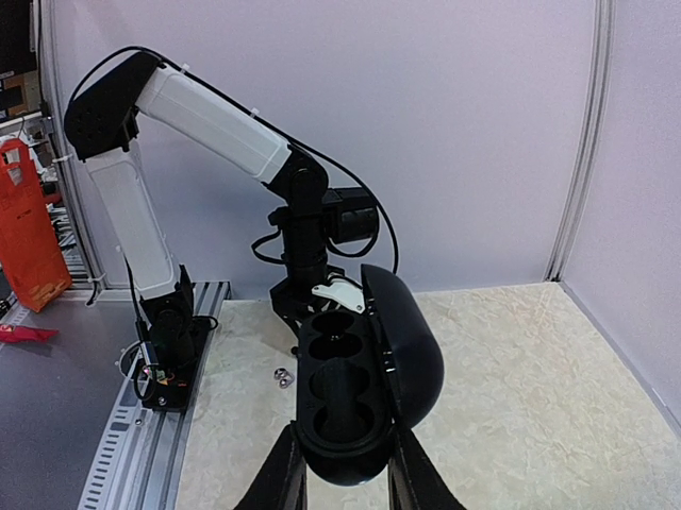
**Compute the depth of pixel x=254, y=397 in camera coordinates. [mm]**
The camera is 466 mm from pixel x=254, y=397.

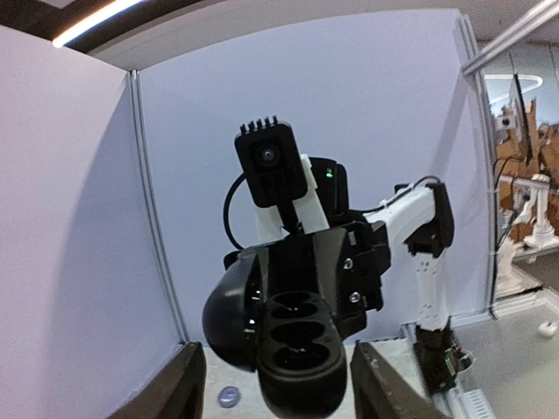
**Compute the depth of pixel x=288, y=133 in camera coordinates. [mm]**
The camera is 174 mm from pixel x=288, y=133.

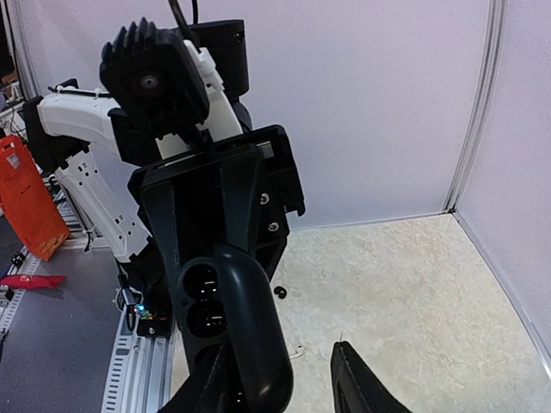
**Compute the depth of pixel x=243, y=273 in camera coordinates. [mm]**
The camera is 93 mm from pixel x=243, y=273.

